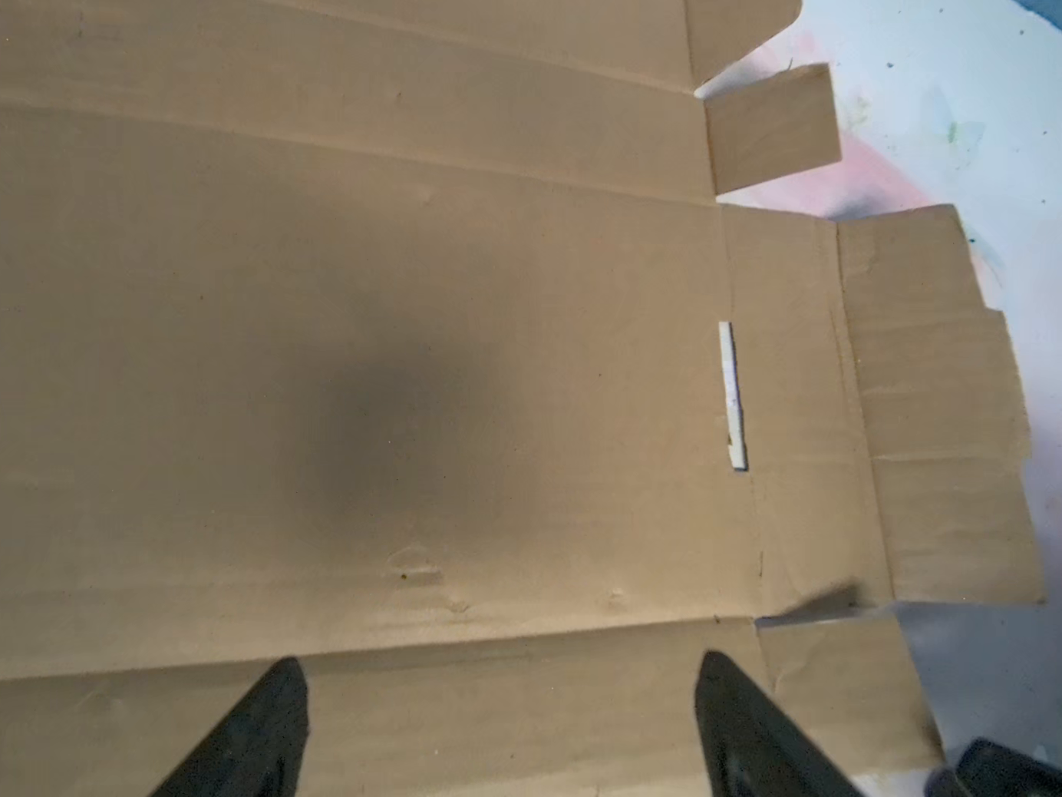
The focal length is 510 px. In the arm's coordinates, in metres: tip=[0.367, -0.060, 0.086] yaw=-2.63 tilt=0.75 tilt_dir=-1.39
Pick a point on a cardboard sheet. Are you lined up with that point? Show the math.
Cardboard sheet: at (570, 712)
Going straight down, the gripper lands at: (422, 608)
Error right in the image ~ 0.049 m
Error up in the image ~ -0.032 m
Image right, in the arm's axes = (cos(yaw), sin(yaw)) = (cos(-2.63), sin(-2.63)) = (-0.872, -0.490)
Image up, in the arm's axes = (-sin(yaw), cos(yaw)) = (0.490, -0.872)
Move = error right * image right + error up * image up = 0.049 * (-0.872, -0.490) + (-0.032) * (0.490, -0.872) = (-0.058, 0.004) m
New position = tip + move = (0.367, -0.060) + (-0.058, 0.004) = (0.309, -0.056) m
Distance to move = sqrt((-0.058)**2 + 0.004**2) = 0.058 m
Lined up (within 0.02 m)? 0.058 >= 0.02, so no
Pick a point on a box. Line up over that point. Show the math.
Box: at (294, 174)
Going straight down, the gripper lands at: (422, 608)
Error right in the image ~ -0.050 m
Error up in the image ~ 0.136 m
Image right, in the arm's axes = (cos(yaw), sin(yaw)) = (cos(-2.63), sin(-2.63)) = (-0.872, -0.490)
Image up, in the arm's axes = (-sin(yaw), cos(yaw)) = (0.490, -0.872)
Move = error right * image right + error up * image up = -0.050 * (-0.872, -0.490) + 0.136 * (0.490, -0.872) = (0.110, -0.094) m
New position = tip + move = (0.367, -0.060) + (0.110, -0.094) = (0.477, -0.154) m
Distance to move = sqrt(0.110**2 + (-0.094)**2) = 0.145 m
Lined up already (within 0.02 m)? 0.145 >= 0.02, so no
